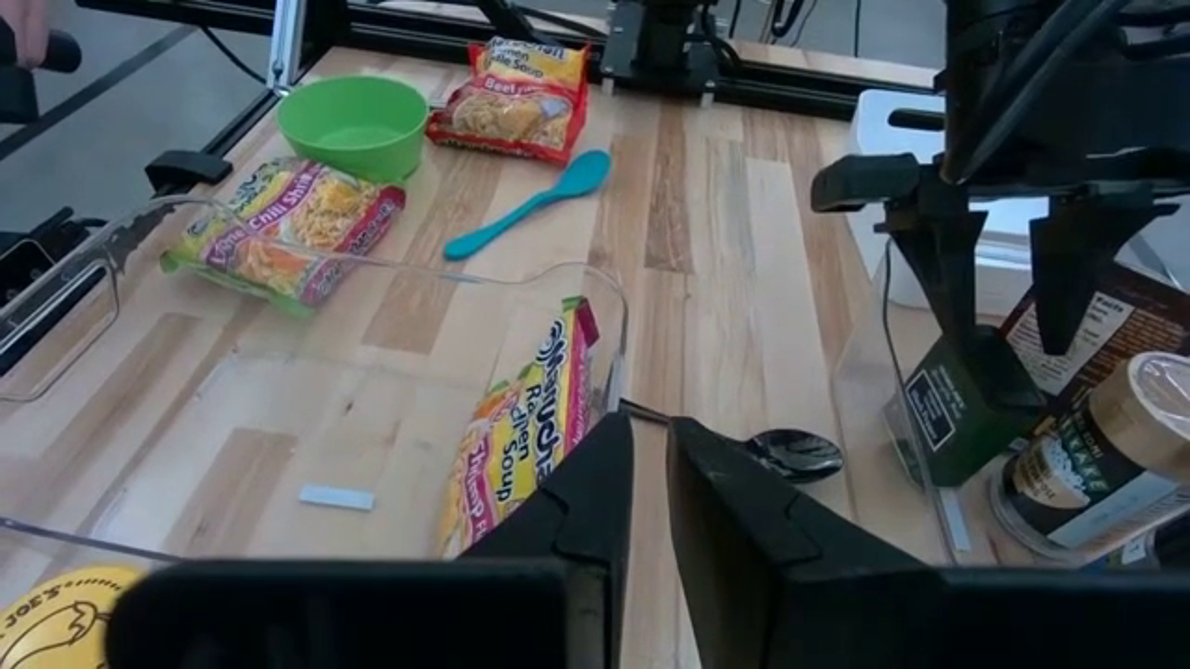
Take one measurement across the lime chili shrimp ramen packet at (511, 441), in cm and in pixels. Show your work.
Actual size ≈ 10.6 cm
Edge pixels: (441, 525), (590, 349)
Apparent size = sqrt((590 - 441)^2 + (525 - 349)^2) = 231 px
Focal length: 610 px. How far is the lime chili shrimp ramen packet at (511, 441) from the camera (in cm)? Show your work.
Depth = focal length * actual size / apparent size = 610 * 10.6 / 231 = 28.0 cm
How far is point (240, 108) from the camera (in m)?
0.560
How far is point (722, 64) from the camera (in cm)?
66.6
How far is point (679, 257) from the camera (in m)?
0.480
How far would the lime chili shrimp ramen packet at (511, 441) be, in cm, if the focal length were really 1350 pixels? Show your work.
Depth = focal length * actual size / apparent size = 1350 * 10.6 / 231 = 61.9 cm
